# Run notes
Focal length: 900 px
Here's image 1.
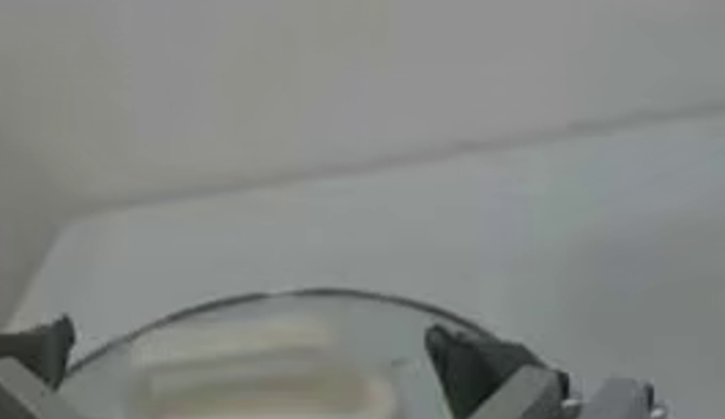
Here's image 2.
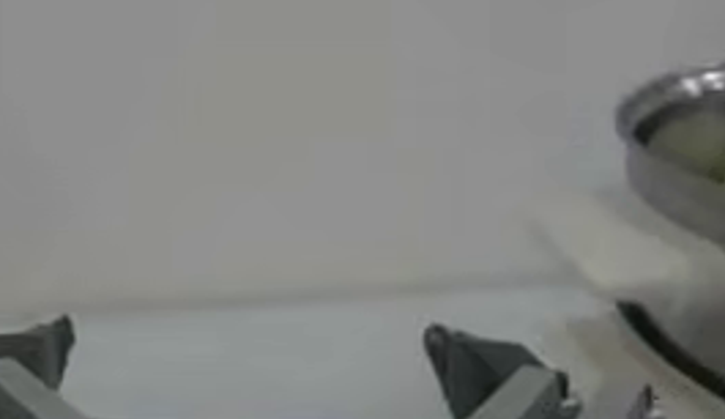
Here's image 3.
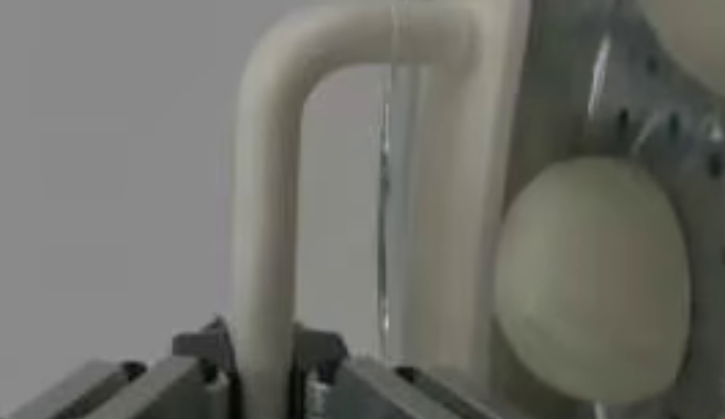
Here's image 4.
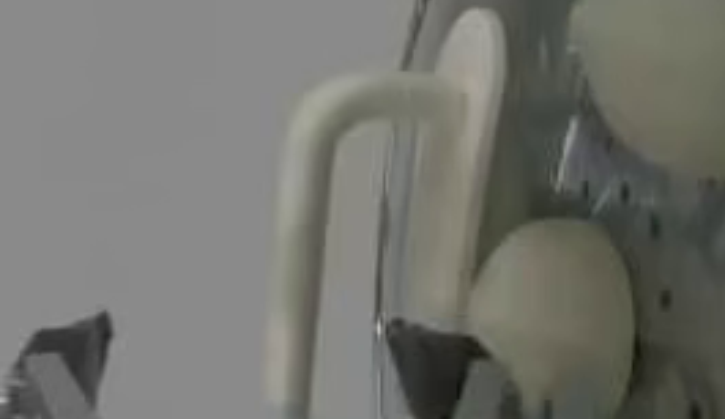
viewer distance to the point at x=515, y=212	37.4 centimetres
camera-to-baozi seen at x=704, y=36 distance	25.1 centimetres
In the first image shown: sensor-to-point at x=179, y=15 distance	69.4 centimetres
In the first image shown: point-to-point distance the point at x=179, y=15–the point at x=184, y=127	9.5 centimetres
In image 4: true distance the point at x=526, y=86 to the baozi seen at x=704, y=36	10.9 centimetres
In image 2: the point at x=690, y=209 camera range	32.9 centimetres
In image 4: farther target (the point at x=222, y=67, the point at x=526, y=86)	the point at x=222, y=67
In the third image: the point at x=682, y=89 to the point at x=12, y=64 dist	35.7 centimetres
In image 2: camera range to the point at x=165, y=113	69.5 centimetres
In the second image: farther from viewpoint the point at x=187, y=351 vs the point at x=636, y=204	the point at x=187, y=351
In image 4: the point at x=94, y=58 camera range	54.9 centimetres
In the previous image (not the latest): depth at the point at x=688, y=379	28.4 centimetres
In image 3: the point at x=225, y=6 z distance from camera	50.0 centimetres
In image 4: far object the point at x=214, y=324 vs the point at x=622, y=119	the point at x=214, y=324
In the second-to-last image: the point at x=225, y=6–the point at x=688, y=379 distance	31.9 centimetres
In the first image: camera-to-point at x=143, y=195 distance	76.0 centimetres
